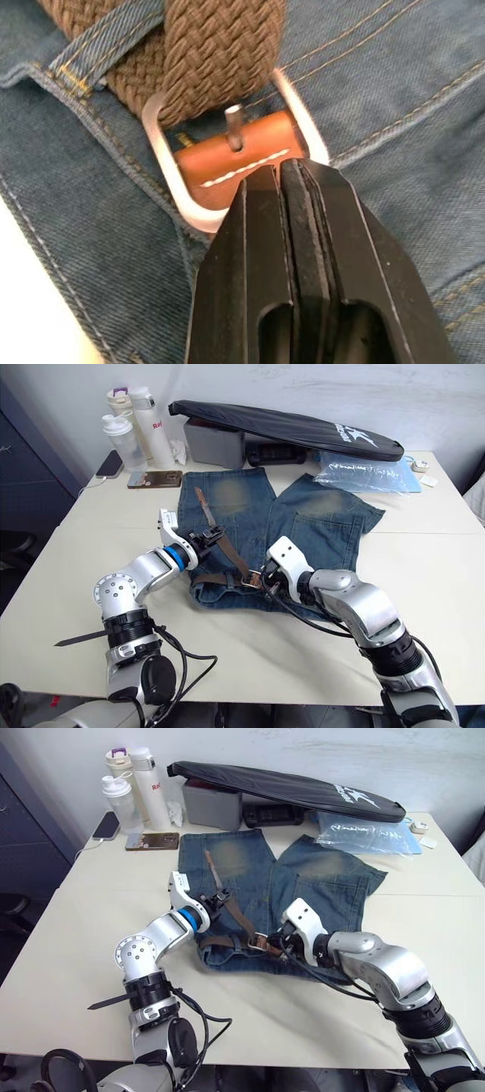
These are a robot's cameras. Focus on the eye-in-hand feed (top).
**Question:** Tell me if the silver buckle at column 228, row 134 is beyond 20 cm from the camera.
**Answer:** no

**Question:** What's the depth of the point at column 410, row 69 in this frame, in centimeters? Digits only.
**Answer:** 11.8

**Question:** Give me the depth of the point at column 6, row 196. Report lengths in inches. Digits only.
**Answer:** 4.4

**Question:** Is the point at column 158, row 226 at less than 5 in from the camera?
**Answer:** yes

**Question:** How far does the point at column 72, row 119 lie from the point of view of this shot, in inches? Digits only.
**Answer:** 4.7

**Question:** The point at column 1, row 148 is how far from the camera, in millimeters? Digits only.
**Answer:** 117

